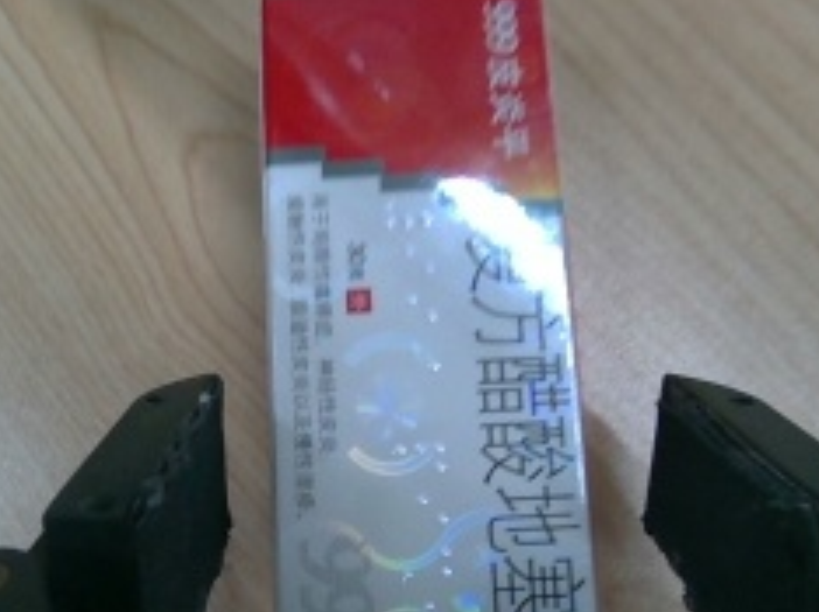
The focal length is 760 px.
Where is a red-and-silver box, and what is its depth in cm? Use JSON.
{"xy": [428, 400], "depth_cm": 9.7}
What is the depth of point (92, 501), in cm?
6.9
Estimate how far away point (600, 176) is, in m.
0.125
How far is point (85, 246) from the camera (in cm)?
12.9
